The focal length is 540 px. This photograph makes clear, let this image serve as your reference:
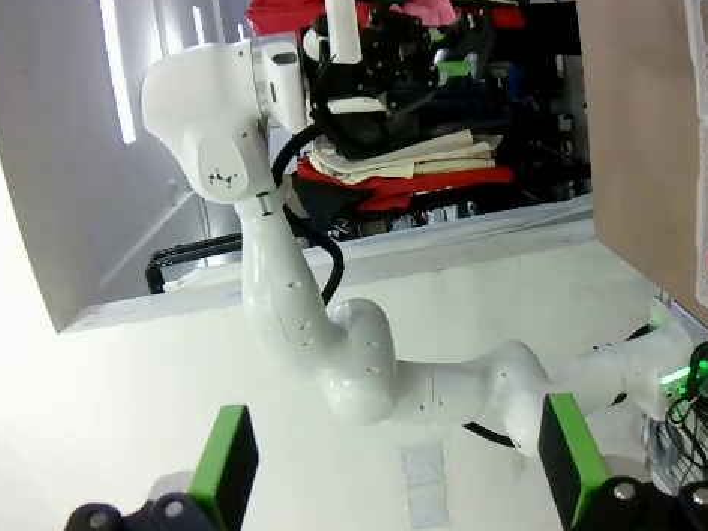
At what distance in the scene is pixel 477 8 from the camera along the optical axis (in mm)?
1683

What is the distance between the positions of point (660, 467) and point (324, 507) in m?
1.642

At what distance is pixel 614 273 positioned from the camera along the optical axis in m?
2.027

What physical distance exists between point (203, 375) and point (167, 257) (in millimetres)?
549

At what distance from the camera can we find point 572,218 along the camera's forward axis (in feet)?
7.254

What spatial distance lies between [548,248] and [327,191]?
0.913 m

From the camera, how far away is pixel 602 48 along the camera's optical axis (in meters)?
0.782

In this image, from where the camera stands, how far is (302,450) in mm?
2174

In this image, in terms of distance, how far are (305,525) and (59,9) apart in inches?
107.94

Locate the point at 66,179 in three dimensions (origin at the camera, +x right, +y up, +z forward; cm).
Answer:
(-131.8, 38.4, 223.8)

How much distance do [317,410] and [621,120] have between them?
1647 mm

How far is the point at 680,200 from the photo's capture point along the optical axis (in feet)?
2.169

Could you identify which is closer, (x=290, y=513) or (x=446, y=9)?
(x=446, y=9)

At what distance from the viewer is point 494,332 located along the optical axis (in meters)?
2.070

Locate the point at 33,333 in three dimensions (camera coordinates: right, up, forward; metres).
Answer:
(-1.319, -0.283, 1.965)

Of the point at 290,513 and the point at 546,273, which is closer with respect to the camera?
the point at 546,273

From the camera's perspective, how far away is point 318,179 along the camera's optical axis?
2215 mm

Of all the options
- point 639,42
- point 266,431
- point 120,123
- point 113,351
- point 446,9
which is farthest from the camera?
point 120,123

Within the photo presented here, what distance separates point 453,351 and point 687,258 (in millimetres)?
1457

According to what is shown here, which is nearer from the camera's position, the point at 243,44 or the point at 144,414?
the point at 243,44

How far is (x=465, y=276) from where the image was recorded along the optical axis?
1.980 m

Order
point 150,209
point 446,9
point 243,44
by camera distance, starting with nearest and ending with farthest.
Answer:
point 243,44 → point 446,9 → point 150,209

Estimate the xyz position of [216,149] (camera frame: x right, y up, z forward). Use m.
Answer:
(-0.141, 0.118, 0.537)
